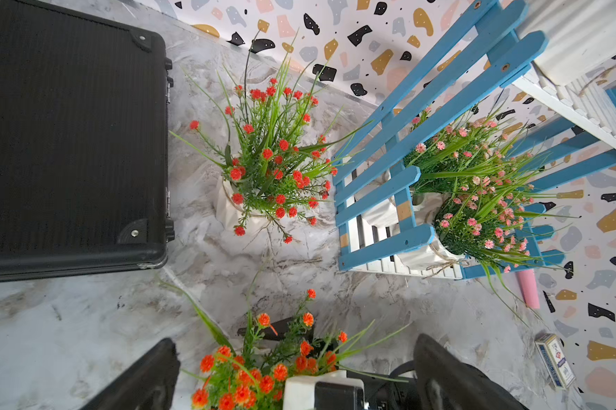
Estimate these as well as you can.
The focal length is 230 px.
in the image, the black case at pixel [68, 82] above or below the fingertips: Above.
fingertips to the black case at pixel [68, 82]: 13.4 in.
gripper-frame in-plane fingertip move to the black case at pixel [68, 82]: Left by 9.5 in, up by 3.7 in.
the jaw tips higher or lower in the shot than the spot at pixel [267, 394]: Higher.
